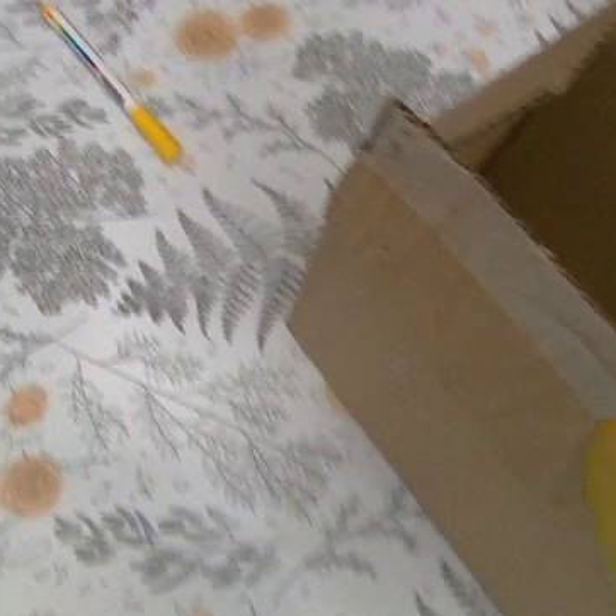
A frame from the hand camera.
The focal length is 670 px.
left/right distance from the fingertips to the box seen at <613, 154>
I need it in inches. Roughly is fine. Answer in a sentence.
Lining my fingers up with the box seen at <613, 154> takes a sideways move of 6 inches to the right.
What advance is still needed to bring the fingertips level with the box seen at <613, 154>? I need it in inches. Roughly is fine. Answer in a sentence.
Along the gripper's pointing direction, the box seen at <613, 154> lies ahead of the fingertips by 7 inches.
